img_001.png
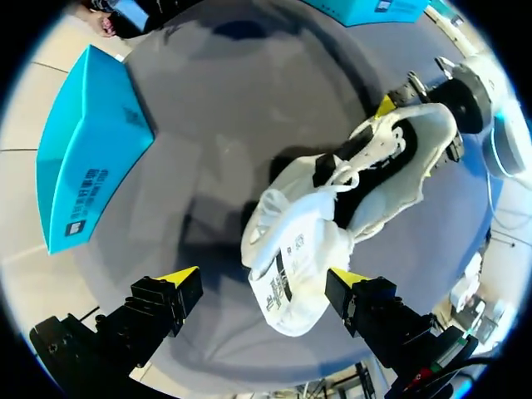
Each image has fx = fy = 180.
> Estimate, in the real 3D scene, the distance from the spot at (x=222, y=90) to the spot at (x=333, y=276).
26.1 centimeters
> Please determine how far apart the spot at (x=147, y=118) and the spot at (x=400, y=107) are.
38.0 centimeters
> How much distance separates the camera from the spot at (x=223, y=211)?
23.3 centimeters
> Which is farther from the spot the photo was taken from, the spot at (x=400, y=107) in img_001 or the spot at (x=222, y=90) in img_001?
The spot at (x=222, y=90) in img_001
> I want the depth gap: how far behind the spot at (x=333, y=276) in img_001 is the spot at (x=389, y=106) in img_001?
5.9 centimeters
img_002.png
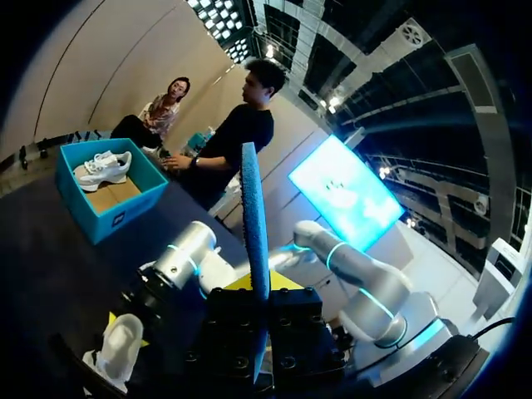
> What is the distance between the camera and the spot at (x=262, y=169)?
212.9 centimeters
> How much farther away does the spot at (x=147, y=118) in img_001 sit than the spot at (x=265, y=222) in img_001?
7.1 centimeters
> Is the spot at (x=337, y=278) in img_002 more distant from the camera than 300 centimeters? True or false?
False
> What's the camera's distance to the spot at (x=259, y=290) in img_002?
8.4 centimeters
